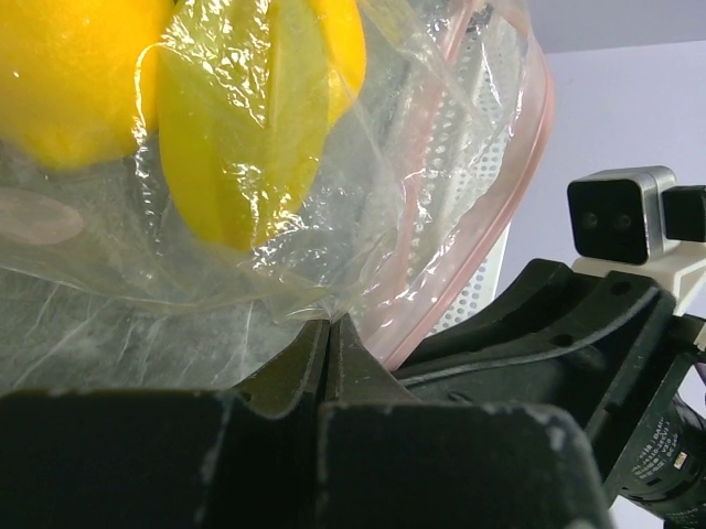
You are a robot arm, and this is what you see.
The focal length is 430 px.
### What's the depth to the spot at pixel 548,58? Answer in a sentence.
Along the camera's viewing axis, the spot at pixel 548,58 is 82.0 centimeters out.

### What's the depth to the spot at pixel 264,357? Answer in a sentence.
Along the camera's viewing axis, the spot at pixel 264,357 is 29.9 centimeters out.

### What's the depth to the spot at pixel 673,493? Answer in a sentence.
Along the camera's viewing axis, the spot at pixel 673,493 is 19.0 centimeters out.

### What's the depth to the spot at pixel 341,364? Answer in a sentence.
Along the camera's viewing axis, the spot at pixel 341,364 is 9.4 centimeters out.

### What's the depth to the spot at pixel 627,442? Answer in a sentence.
Along the camera's viewing axis, the spot at pixel 627,442 is 15.5 centimeters out.

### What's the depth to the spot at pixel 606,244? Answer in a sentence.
Along the camera's viewing axis, the spot at pixel 606,244 is 21.0 centimeters out.

